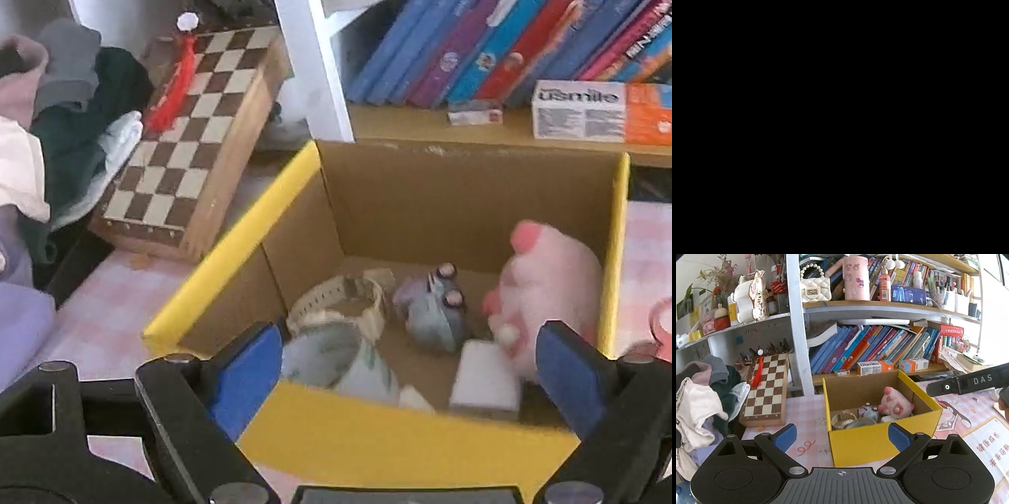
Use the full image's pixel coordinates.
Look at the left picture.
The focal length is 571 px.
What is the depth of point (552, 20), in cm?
51.9
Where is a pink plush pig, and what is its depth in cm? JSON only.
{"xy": [547, 292], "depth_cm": 32.5}
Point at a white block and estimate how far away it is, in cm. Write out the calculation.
Position in the image: (486, 379)
Edges: (456, 374), (522, 383)
Size in the image = sqrt((522 - 456)**2 + (383 - 374)**2) = 67 px
True size ~ 4.1 cm
Depth = focal length * true size / size in the image = 571 * 4.1 / 67 = 34.9 cm
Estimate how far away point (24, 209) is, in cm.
46.2
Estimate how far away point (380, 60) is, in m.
0.610
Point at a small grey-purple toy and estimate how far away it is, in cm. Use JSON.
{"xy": [436, 307], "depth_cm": 37.4}
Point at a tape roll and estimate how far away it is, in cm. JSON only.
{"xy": [326, 363], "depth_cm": 36.7}
